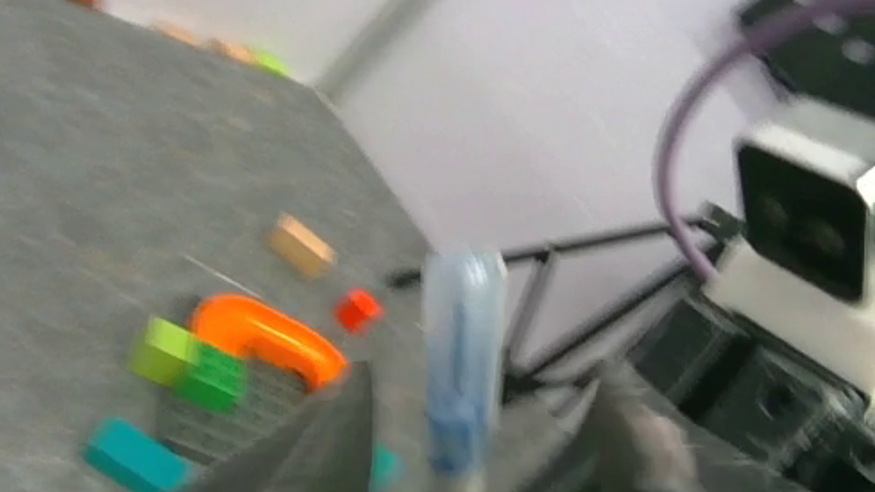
Q: lateral offset of the blue pen at pixel 467,272 from the end effector's fingertips. In mm, please.
left 2 millimeters
Guess how far the blue pen at pixel 467,272 is from the lens. In mm, please.
approx. 130 millimeters
